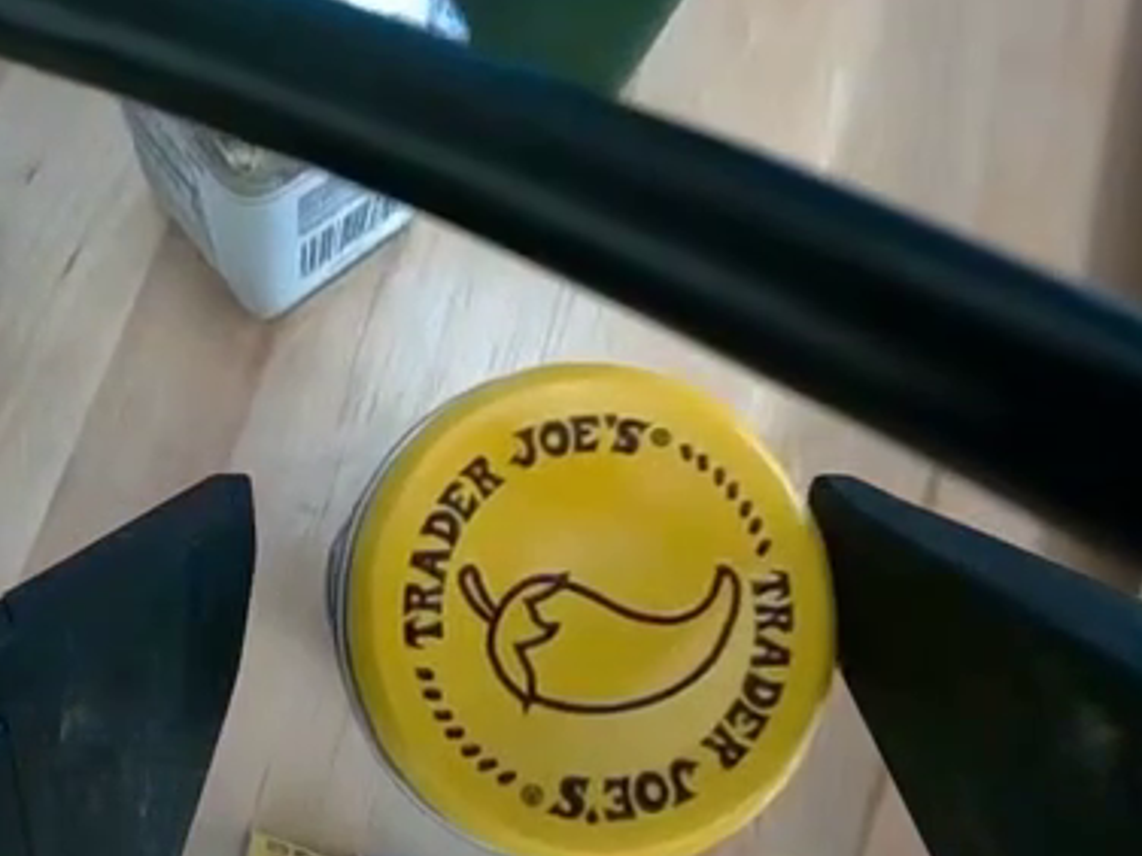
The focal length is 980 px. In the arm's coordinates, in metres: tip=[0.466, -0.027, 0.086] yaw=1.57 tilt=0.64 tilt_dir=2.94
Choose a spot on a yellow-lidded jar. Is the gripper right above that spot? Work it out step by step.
Yellow-lidded jar: pixel (584, 593)
Going straight down, the gripper lands at: (534, 513)
Gap right in the image ≈ 0.001 m
Gap up in the image ≈ -0.009 m
Image right, in the arm's axes = (cos(yaw), sin(yaw)) = (cos(1.57), sin(1.57)) = (0.001, 1.000)
Image up, in the arm's axes = (-sin(yaw), cos(yaw)) = (-1.000, 0.001)
Move = gap right · image right + gap up · image up = 0.001 · (0.001, 1.000) + (-0.009) · (-1.000, 0.001) = (0.009, 0.001) m
Target = tip + move = (0.466, -0.027) + (0.009, 0.001) = (0.475, -0.026) m
Length of the move = √(0.009² + 0.001²) = 0.009 m
Lined up (within 0.02 m)? 0.009 < 0.02, so yes
